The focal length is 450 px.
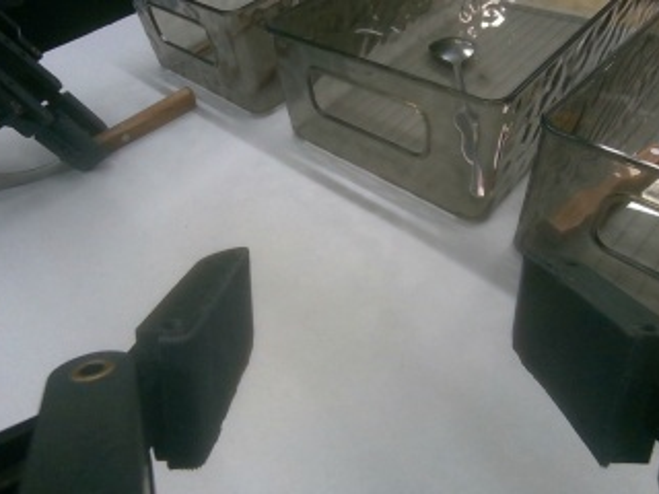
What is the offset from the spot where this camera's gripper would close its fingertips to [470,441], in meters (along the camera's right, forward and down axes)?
(0.043, 0.061, 0.070)

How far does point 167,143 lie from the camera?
0.329 m

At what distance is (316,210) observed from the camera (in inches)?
10.42

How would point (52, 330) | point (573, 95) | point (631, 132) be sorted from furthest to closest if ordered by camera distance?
point (631, 132) > point (52, 330) > point (573, 95)

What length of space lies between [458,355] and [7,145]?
0.367 meters

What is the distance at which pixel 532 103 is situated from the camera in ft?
0.676

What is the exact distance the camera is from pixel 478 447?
0.171 m

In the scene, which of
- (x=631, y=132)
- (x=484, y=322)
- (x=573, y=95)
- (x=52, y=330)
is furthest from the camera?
(x=631, y=132)

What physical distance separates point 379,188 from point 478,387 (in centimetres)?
13.1

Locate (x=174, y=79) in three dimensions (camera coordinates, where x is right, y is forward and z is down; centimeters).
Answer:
(-13.4, 38.9, -14.5)

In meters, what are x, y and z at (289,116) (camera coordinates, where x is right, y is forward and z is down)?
(-0.029, 0.331, -0.096)

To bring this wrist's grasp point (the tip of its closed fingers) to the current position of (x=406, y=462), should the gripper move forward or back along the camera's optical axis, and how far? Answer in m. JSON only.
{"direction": "forward", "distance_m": 0.060}

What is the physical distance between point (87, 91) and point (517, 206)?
1.204 ft

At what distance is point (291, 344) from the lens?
21.1 cm

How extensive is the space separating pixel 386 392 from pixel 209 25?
25.7cm

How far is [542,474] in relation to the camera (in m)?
0.162

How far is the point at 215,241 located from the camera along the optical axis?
0.851 feet

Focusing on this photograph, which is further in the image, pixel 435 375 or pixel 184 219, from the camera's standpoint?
pixel 184 219

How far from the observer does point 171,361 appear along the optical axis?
0.217 feet

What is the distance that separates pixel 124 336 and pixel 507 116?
0.684 ft

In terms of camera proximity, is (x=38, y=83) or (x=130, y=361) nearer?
(x=130, y=361)

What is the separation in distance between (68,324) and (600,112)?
11.52 inches

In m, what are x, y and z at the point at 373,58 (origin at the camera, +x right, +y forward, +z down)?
(0.035, 0.347, -0.147)

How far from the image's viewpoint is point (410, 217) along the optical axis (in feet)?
0.828

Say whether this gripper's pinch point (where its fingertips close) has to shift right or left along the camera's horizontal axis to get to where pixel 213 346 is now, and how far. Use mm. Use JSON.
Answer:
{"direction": "left", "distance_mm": 31}

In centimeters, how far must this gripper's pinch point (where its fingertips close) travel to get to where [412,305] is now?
10.9
